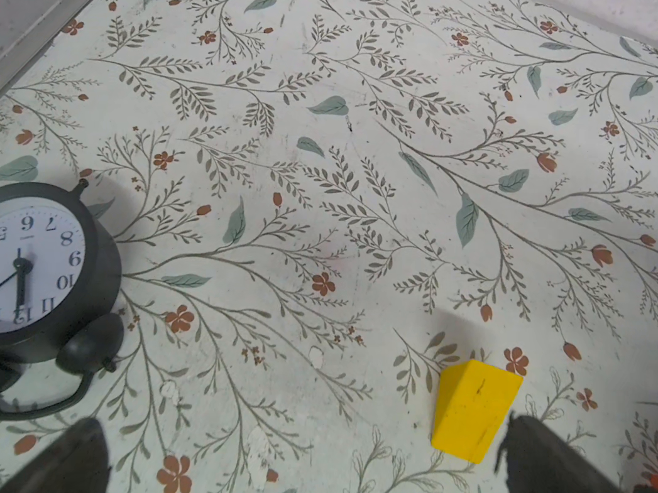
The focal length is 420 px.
In a copy of this image mirrored top-to-bottom, is the yellow block seen at (479, 388) to the right or left of the black alarm clock?
Options: left | right
right
If the image were flipped left-to-right, on which side of the yellow block seen at (479, 388) would the black alarm clock be, left or right?
Options: right | left
right
